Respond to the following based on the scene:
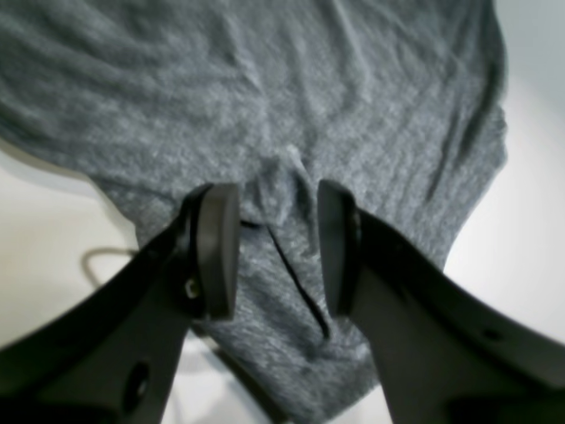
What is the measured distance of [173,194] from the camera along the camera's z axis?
0.594 ft

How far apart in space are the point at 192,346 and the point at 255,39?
191 millimetres

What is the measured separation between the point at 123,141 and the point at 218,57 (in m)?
0.079

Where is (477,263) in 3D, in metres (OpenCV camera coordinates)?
(0.135, 0.036, 0.226)

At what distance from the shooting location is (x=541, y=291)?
0.780 feet

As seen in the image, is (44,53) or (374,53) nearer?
(44,53)

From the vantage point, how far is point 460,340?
54mm

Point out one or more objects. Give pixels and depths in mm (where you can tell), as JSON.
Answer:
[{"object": "thin cable", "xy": [88, 258]}, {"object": "T-shirt", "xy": [250, 89], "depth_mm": 203}]

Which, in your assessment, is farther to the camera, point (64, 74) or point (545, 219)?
point (545, 219)

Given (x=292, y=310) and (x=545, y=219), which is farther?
(x=545, y=219)

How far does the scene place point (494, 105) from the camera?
0.239 metres

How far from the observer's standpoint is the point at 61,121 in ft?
0.567

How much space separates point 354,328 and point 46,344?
0.565 feet

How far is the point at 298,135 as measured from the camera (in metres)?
0.207

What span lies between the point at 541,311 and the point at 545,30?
0.233 meters

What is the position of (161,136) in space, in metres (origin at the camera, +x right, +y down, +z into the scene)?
(-0.070, -0.043, 0.184)

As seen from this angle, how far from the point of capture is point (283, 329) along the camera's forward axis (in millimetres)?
186

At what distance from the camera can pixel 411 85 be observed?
0.233 m
